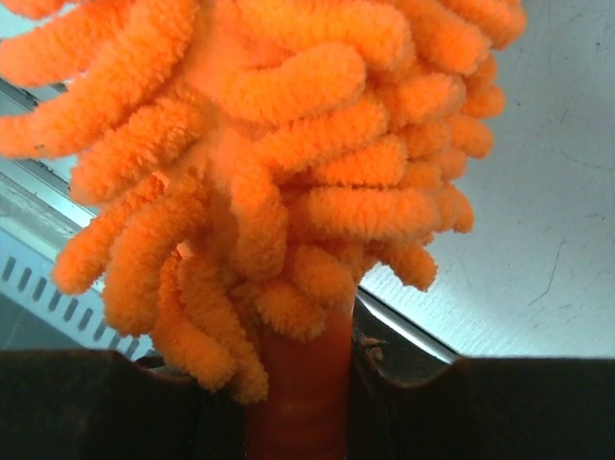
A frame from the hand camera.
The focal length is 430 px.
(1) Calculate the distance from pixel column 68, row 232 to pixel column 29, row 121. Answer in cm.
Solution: Somewhere around 19.5 cm.
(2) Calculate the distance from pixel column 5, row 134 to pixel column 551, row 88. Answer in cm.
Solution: Somewhere around 20.5 cm.
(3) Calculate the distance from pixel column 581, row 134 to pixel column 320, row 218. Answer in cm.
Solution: Somewhere around 17.9 cm.
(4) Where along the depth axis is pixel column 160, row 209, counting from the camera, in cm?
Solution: That's 6.7 cm.
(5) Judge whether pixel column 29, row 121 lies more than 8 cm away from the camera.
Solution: Nope
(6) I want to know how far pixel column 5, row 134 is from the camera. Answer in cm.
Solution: I'd say 6.3 cm.
